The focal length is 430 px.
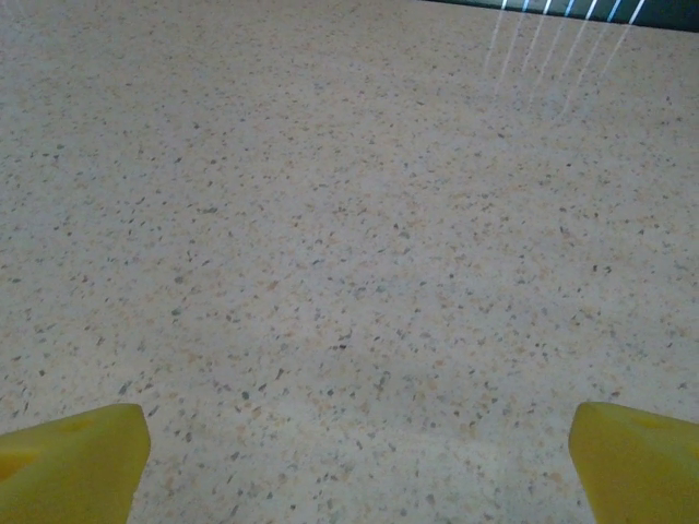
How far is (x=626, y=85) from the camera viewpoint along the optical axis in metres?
0.309

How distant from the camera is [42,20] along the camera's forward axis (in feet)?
1.109

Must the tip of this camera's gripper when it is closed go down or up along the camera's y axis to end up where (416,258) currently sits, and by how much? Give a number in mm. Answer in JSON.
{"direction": "up", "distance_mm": 39}

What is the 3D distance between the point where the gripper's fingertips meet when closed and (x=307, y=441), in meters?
0.073

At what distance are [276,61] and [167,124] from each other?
0.099 m

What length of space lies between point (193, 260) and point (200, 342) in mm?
44

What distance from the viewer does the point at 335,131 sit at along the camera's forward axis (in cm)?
26.6

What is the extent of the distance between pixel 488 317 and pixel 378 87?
0.609 ft

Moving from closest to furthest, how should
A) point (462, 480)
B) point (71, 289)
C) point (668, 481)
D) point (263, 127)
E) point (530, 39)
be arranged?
point (668, 481) < point (462, 480) < point (71, 289) < point (263, 127) < point (530, 39)

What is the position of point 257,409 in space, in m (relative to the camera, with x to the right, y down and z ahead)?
(-0.036, 0.055, 0.163)

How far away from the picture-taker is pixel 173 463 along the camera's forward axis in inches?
5.95

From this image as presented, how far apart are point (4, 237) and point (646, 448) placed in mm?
263

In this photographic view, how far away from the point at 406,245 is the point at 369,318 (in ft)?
0.151

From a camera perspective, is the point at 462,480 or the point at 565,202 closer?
the point at 462,480

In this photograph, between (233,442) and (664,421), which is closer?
(664,421)

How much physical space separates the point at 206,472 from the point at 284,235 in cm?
11.1

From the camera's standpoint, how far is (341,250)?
21.0 centimetres

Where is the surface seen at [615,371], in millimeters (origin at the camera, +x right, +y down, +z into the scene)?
(111, 44, 177)

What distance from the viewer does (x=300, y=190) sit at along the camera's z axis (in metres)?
0.234

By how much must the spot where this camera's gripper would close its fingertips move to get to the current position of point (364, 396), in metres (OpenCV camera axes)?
(0.004, 0.017, 0.075)

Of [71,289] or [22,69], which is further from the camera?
[22,69]

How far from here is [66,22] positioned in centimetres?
33.7

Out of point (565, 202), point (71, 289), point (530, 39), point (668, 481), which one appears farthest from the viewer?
point (530, 39)

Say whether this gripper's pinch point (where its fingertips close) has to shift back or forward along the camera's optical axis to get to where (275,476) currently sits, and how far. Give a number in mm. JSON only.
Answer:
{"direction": "forward", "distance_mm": 57}

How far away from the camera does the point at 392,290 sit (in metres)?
0.197

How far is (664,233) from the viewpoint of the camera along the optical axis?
0.737 ft

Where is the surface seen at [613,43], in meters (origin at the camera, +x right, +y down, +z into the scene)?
(0.215, -0.183, 0.347)
